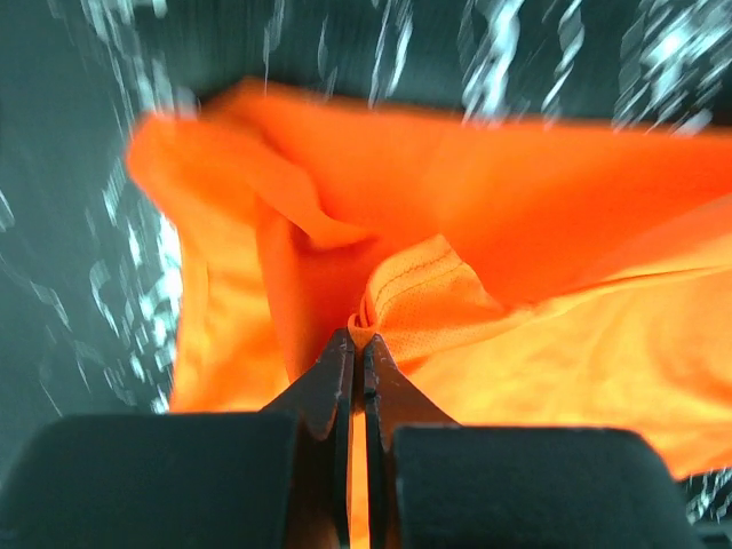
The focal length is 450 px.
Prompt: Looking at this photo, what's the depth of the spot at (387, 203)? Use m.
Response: Somewhere near 0.241 m.

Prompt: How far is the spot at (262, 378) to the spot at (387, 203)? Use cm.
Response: Roughly 12.4 cm in a straight line.

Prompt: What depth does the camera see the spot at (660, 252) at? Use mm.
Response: Somewhere near 255 mm.

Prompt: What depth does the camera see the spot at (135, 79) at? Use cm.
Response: 20.4 cm from the camera.

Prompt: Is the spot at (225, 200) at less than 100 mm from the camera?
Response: no

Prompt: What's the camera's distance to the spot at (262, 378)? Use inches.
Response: The camera is 10.3 in from the spot at (262, 378).

